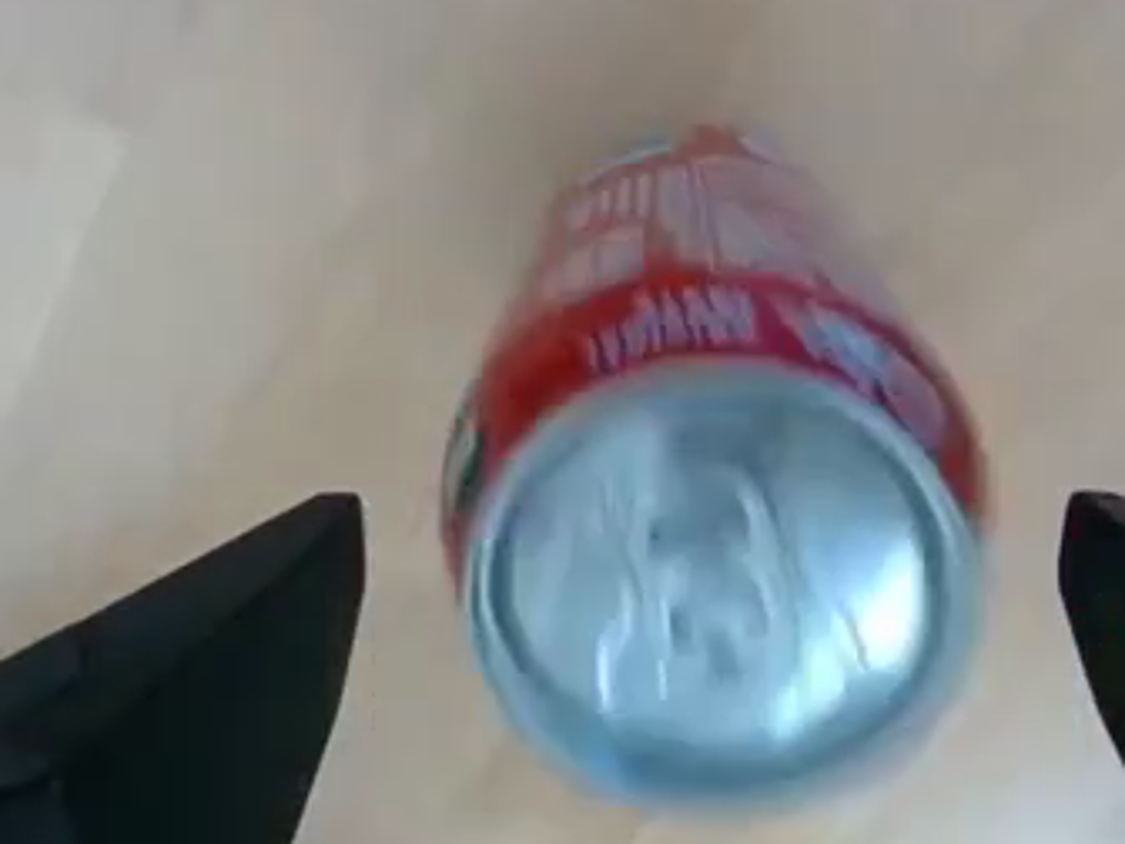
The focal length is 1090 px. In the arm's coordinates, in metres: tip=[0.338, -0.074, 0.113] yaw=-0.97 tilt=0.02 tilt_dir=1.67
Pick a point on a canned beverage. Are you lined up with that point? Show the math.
Canned beverage: pixel (711, 483)
Spot straight below the gripper: (698, 531)
Error right in the picture ≈ 0.001 m
Error up in the picture ≈ 0.005 m
Picture right, in the arm's axes = (cos(yaw), sin(yaw)) = (cos(-0.97), sin(-0.97)) = (0.565, -0.825)
Picture up, in the arm's axes = (-sin(yaw), cos(yaw)) = (0.825, 0.565)
Move = error right × picture right + error up × picture up = 0.001 × (0.565, -0.825) + 0.005 × (0.825, 0.565) = (0.005, 0.002) m
Target = tip + move = (0.338, -0.074) + (0.005, 0.002) = (0.343, -0.072) m
Distance to move = √(0.005² + 0.002²) = 0.005 m
Lined up (within 0.02 m)? 0.005 < 0.02, so yes
